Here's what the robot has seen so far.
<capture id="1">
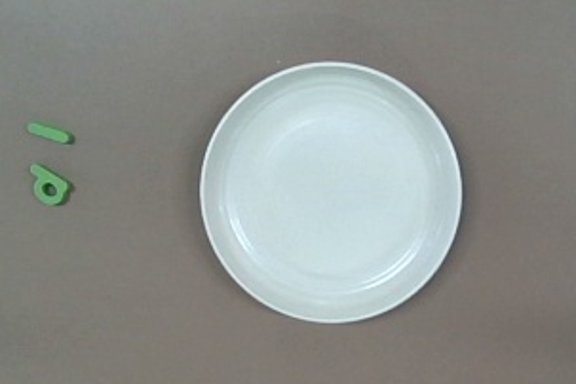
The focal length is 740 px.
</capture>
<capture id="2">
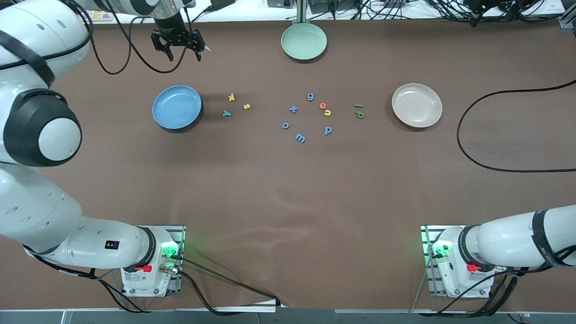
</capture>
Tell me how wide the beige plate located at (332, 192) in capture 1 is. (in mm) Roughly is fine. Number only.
200
